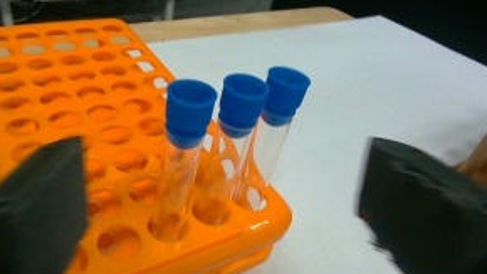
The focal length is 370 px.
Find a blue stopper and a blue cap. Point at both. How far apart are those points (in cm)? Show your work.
Blue stopper: pixel (288, 83), depth ~ 13.5 cm
Blue cap: pixel (190, 93), depth ~ 12.1 cm
Gap in the image plane ~ 3.6 cm
Depth gap = 13.5 - 12.1 = 1.4 cm
Straight-line distance = sqrt(gap in the image plane**2 + depth gap**2) = sqrt(3.6**2 + 1.4**2) = 3.9 cm
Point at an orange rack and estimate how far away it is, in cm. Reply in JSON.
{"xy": [73, 79], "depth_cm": 25.1}
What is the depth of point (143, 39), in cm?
45.7
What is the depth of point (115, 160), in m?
0.192
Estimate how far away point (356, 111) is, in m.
0.353
